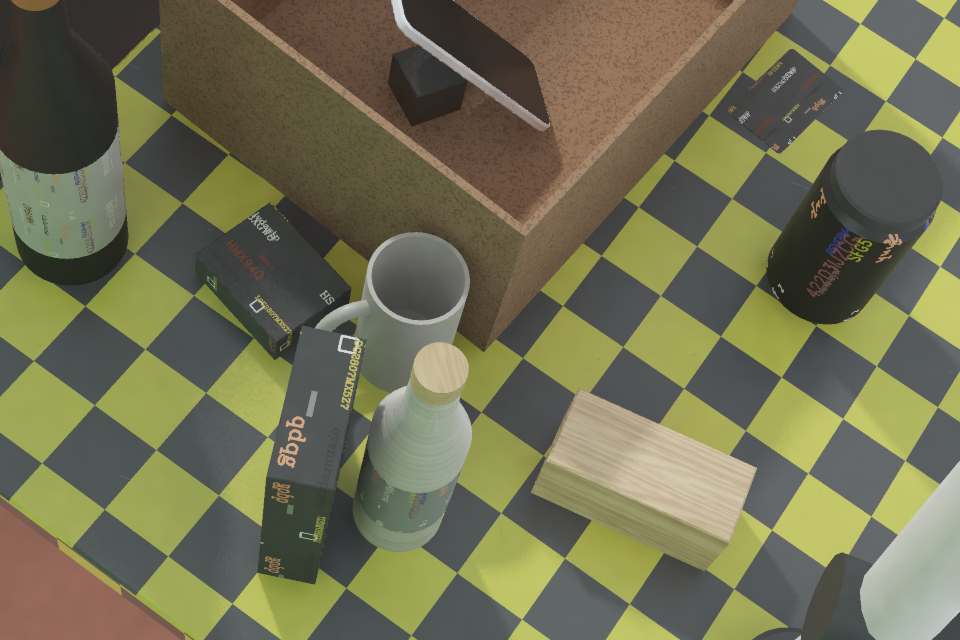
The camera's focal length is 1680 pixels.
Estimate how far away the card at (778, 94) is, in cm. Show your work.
True span ~ 5.3 cm
Edge pixels: (761, 76), (808, 124)
Span in the image = sqrt((808 - 761)**2 + (124 - 76)**2) = 67 px
Distance = focal length * true span / span in the image = 1680 * 5.3 / 67 = 132.9 cm
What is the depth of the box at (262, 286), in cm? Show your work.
True span ~ 7.1 cm
Edge pixels: (233, 313), (309, 244)
Span in the image = sqrt((309 - 233)**2 + (313 - 244)**2) = 103 px
Distance = focal length * true span / span in the image = 1680 * 7.1 / 103 = 115.8 cm
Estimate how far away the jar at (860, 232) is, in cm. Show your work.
True span ~ 7.7 cm
Edge pixels: (809, 191), (898, 263)
Span in the image = sqrt((898 - 809)**2 + (263 - 191)**2) = 114 px
Distance = focal length * true span / span in the image = 1680 * 7.7 / 114 = 113.5 cm
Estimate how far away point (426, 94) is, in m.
1.20
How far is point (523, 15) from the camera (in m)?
1.29
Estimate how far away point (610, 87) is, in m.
1.28
